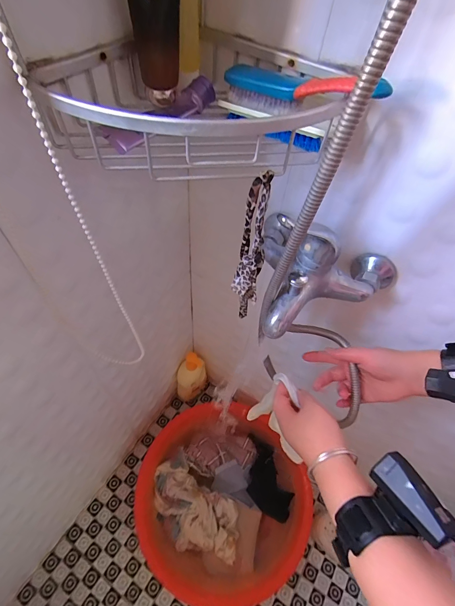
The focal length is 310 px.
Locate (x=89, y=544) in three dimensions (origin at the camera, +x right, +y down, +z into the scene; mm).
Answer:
(-357, 625, 798)

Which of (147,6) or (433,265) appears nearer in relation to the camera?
(147,6)

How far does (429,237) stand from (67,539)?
3.456ft

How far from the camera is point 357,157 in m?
0.353

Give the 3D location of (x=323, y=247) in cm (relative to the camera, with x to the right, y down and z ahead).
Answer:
(11.1, -6.4, 35.8)

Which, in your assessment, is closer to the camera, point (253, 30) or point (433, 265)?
point (253, 30)

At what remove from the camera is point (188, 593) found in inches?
26.70

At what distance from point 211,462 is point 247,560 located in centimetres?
23.0

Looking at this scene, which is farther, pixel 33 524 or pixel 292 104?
pixel 33 524

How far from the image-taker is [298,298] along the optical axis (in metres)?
0.379

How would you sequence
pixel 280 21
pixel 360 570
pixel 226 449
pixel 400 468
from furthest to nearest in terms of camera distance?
pixel 226 449
pixel 280 21
pixel 400 468
pixel 360 570

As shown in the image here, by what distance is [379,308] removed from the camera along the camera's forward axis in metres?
0.469

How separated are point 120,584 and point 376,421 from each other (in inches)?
28.83

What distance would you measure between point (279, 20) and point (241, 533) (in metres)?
0.979

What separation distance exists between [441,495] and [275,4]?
924 mm

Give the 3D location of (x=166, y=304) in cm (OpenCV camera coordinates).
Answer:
(-14.3, 0.4, 71.7)

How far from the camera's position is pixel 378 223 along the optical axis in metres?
0.385

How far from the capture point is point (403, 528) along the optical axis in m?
0.258

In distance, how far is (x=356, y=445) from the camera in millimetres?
737

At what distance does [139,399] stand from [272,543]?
0.502m

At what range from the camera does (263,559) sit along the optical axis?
0.779 m

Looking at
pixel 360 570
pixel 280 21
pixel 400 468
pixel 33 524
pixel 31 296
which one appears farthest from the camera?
pixel 33 524

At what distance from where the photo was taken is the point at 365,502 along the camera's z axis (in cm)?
27.8
